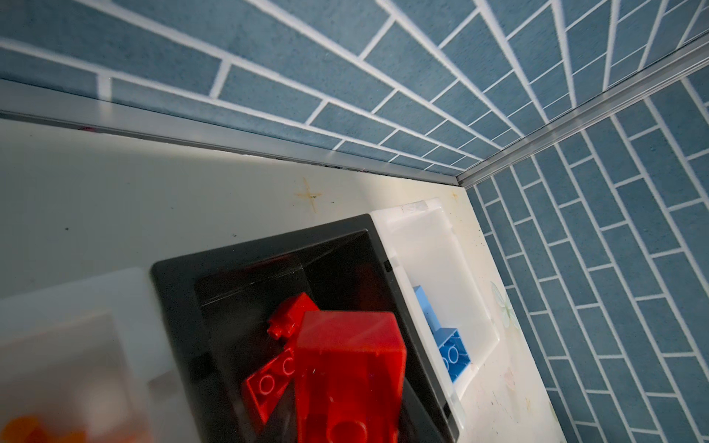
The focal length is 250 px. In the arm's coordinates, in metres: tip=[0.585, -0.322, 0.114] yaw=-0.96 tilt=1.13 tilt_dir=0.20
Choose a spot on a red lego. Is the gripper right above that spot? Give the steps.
Red lego: pixel (264, 385)
Spot straight below the gripper: (265, 380)
Error right in the picture ≈ 0.001 m
Error up in the picture ≈ -0.002 m
Picture right, in the arm's axes = (cos(yaw), sin(yaw)) = (cos(-0.96), sin(-0.96)) = (0.574, -0.819)
Picture up, in the arm's axes = (-sin(yaw), cos(yaw)) = (0.819, 0.574)
Move = error right × picture right + error up × picture up = 0.001 × (0.574, -0.819) + (-0.002) × (0.819, 0.574) = (-0.001, -0.002) m
Goal = tip + move = (0.585, -0.322) + (-0.001, -0.002) = (0.584, -0.324) m
Length of the move = √((-0.001)² + (-0.002)²) = 0.002 m
Lined up (within 0.02 m)? 0.002 < 0.02, so yes
